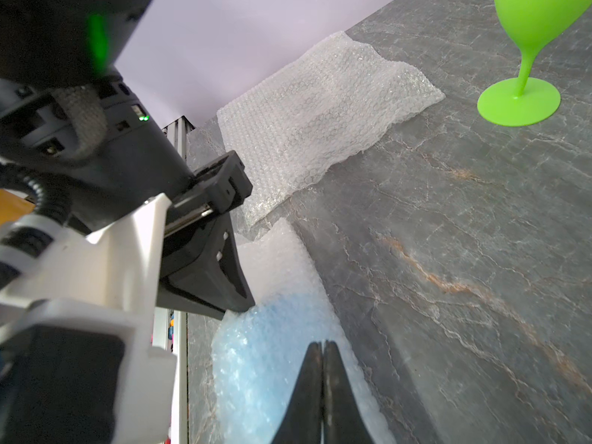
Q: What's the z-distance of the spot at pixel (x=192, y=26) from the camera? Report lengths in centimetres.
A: 47.2
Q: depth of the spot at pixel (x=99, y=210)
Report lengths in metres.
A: 0.118
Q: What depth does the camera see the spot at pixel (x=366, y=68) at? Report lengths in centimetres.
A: 40.0
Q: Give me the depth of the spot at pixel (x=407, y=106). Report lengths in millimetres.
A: 317
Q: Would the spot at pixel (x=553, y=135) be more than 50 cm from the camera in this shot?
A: No.
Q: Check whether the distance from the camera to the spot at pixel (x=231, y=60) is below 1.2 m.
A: Yes.
